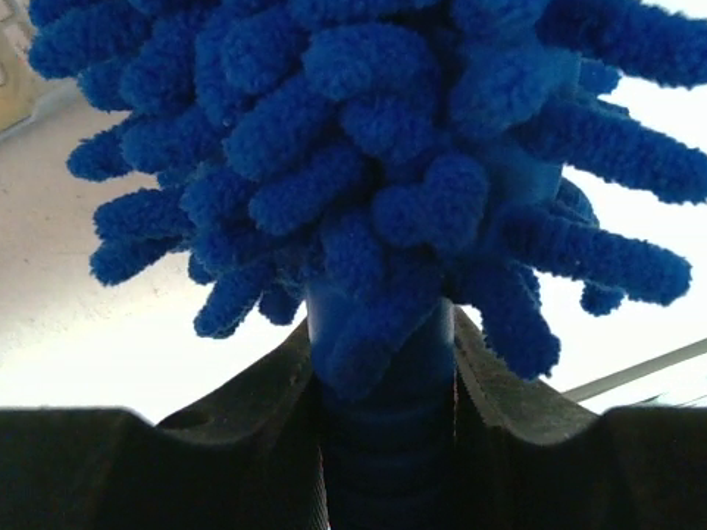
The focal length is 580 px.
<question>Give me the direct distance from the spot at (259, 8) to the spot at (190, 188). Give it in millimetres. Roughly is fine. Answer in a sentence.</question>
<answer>The spot at (259, 8) and the spot at (190, 188) sit about 28 mm from each other.</answer>
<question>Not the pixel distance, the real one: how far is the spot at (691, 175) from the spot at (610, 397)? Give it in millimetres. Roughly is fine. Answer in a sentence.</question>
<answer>distance from the spot at (691, 175) to the spot at (610, 397) is roughly 163 mm</answer>
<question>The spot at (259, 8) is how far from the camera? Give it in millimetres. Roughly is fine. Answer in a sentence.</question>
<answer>The spot at (259, 8) sits 77 mm from the camera.</answer>
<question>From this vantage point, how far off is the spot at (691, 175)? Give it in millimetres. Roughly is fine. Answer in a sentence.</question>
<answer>The spot at (691, 175) sits 68 mm from the camera.</answer>
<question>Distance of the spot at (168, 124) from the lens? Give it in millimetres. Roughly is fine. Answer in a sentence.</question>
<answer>The spot at (168, 124) is at a depth of 86 mm.</answer>
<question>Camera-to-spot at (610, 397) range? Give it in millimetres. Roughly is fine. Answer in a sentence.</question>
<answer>The distance from the camera to the spot at (610, 397) is 210 mm.</answer>
